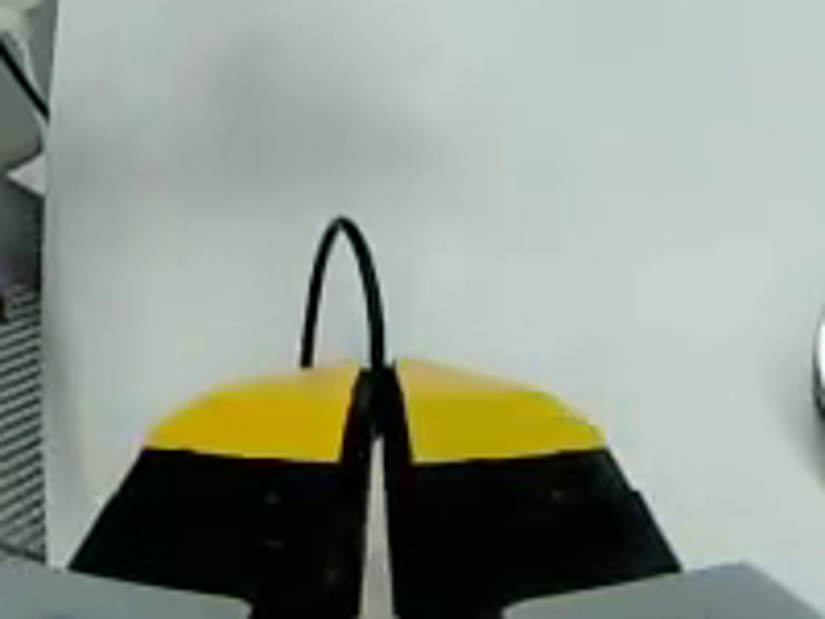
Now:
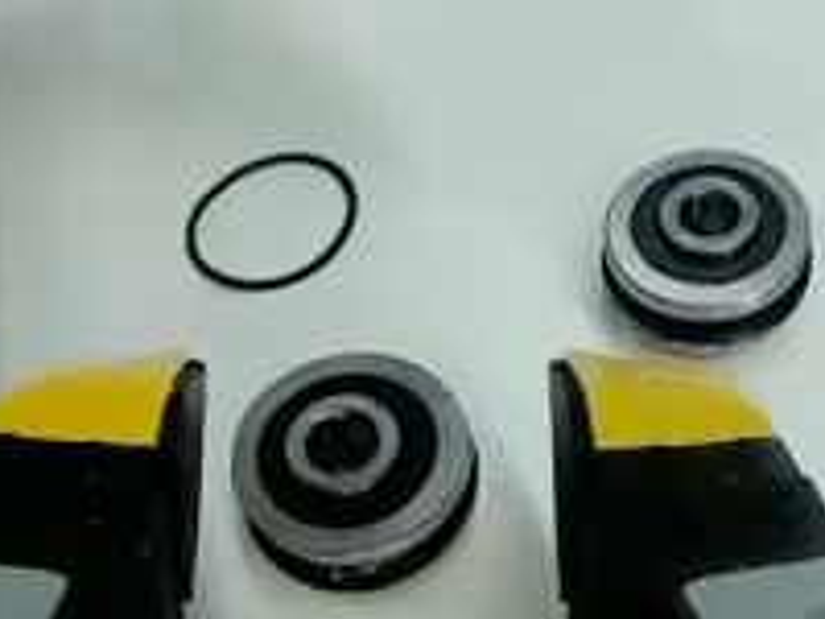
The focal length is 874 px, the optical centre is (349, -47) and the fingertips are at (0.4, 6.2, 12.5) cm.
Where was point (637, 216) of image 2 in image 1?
out of view
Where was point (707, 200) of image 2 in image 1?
out of view
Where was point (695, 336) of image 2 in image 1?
out of view
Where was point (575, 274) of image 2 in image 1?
[773, 390]
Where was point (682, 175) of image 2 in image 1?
out of view
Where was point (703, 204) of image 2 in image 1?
out of view
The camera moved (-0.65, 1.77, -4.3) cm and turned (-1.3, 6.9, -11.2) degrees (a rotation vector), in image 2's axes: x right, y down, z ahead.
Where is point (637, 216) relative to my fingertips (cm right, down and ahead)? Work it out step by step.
Match in image 1: out of view, so can't triangulate
Estimated depth ≈ 16.0 cm
Right of the camera ≈ 5.7 cm
Down from the camera ≈ 5.2 cm
Offset = (right, down, depth) - fingertips = (5.7, 5.2, 16.0) - (0.4, 6.2, 12.5) = (5.3, -1.0, 3.5) cm
Between the fingers? no
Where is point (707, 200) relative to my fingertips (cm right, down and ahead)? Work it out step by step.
Match in image 1: out of view, so can't triangulate
Estimated depth ≈ 15.7 cm
Right of the camera ≈ 7.0 cm
Down from the camera ≈ 4.9 cm
Offset = (right, down, depth) - fingertips = (7.0, 4.9, 15.7) - (0.4, 6.2, 12.5) = (6.6, -1.3, 3.2) cm
Between the fingers? no
